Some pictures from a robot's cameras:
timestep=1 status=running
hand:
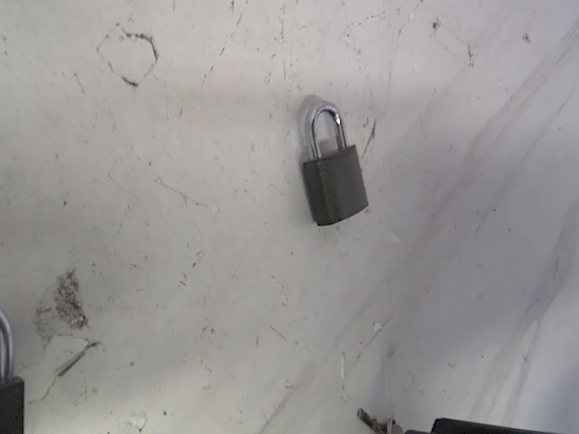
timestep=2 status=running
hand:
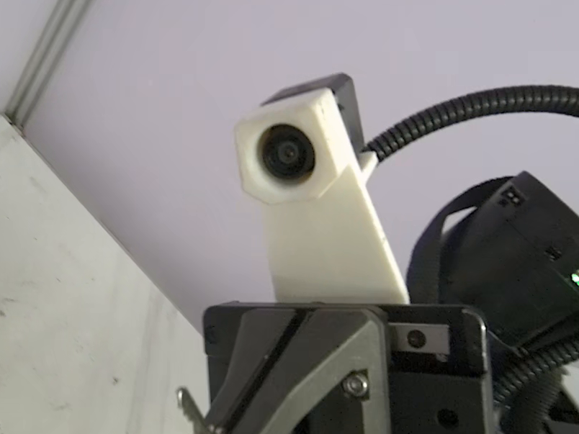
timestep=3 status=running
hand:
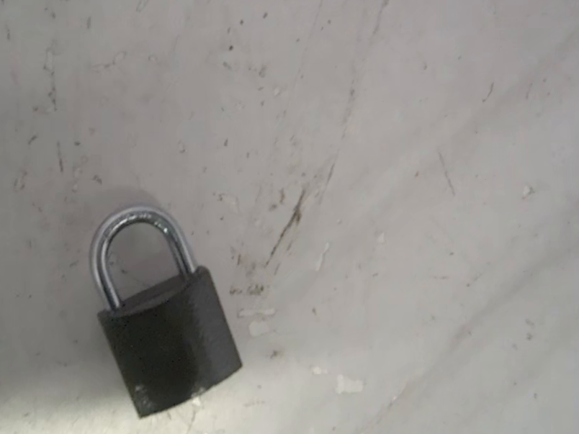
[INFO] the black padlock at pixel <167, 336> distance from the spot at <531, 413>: 13.7 cm.
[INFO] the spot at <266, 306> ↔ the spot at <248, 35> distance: 7.2 cm.
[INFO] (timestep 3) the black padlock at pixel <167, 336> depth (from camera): 12.1 cm.
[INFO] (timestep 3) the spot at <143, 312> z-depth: 11.8 cm.
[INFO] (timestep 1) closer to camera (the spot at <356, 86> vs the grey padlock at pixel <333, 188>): The grey padlock at pixel <333, 188>.
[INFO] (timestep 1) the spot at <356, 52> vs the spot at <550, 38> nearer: The spot at <356, 52>.
